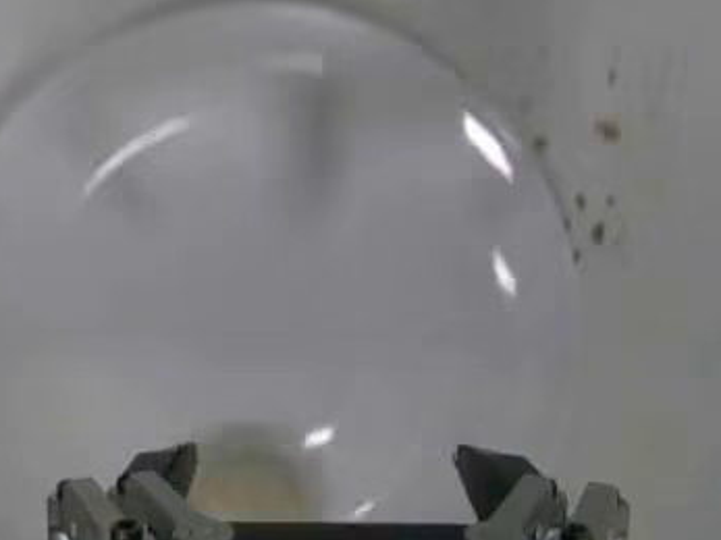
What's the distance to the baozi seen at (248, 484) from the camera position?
33.8 cm
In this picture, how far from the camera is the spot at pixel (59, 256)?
31.3 cm
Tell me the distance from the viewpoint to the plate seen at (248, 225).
34.0 cm
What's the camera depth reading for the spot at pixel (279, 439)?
34.9 cm
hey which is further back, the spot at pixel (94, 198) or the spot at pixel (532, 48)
The spot at pixel (532, 48)
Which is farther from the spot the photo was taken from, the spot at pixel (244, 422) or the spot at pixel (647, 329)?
The spot at pixel (647, 329)
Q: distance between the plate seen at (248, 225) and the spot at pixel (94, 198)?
7.5 cm
